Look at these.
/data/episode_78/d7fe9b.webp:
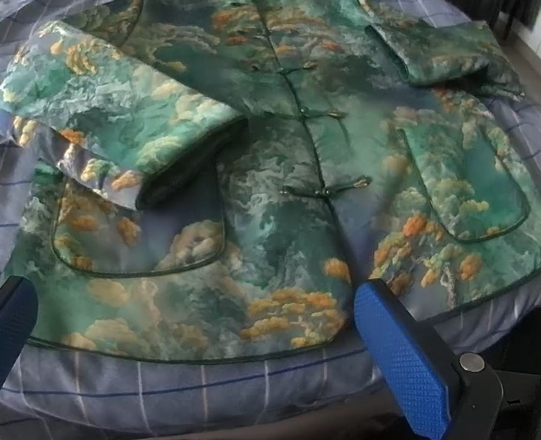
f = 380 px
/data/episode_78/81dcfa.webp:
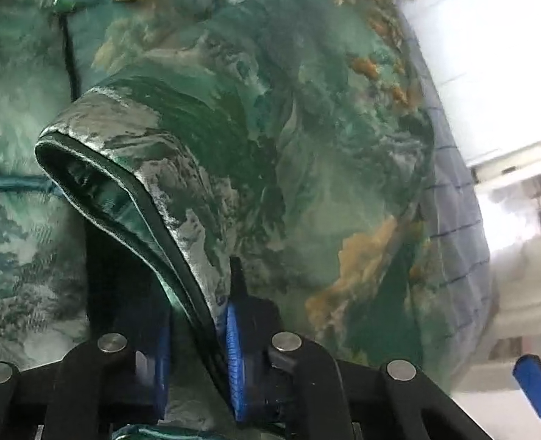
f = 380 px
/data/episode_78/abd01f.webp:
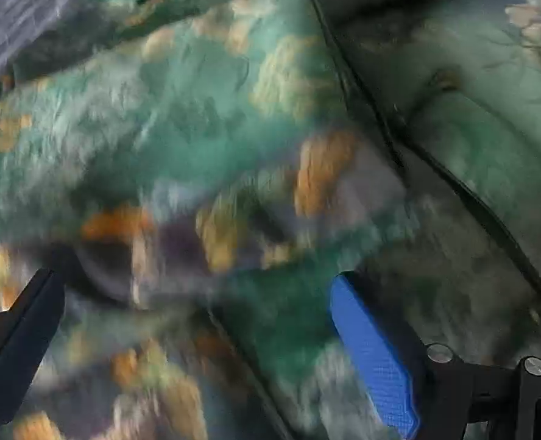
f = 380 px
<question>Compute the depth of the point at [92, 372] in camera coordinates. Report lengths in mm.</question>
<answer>129</answer>
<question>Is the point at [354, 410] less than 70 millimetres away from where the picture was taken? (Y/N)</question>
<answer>N</answer>
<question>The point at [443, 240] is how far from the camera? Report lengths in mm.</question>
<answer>144</answer>
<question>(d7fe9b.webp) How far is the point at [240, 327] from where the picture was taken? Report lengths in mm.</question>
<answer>276</answer>
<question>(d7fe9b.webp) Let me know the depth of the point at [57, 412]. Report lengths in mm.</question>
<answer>247</answer>
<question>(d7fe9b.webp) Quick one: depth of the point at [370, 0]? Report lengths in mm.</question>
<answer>574</answer>
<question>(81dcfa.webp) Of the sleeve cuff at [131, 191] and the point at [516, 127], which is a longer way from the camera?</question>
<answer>point at [516, 127]</answer>
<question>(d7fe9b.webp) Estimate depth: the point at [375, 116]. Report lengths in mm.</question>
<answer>389</answer>
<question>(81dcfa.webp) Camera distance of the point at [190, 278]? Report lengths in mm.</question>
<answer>93</answer>
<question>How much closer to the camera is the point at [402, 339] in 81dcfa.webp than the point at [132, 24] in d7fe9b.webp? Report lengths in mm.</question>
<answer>195</answer>
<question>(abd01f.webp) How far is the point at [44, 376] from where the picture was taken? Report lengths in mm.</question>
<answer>131</answer>
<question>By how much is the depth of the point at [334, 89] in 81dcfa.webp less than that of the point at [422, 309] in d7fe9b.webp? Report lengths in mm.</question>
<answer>84</answer>
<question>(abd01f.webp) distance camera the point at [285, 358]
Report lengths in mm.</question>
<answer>127</answer>
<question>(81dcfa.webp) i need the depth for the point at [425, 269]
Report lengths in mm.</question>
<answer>284</answer>
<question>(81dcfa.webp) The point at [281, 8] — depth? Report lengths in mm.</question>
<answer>205</answer>
